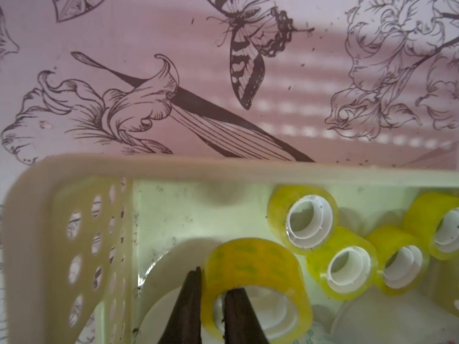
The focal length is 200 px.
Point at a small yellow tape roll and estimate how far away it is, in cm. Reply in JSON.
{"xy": [344, 282], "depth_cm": 15.8}
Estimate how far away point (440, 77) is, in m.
0.16
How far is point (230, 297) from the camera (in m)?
0.08
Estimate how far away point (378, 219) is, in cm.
17.0
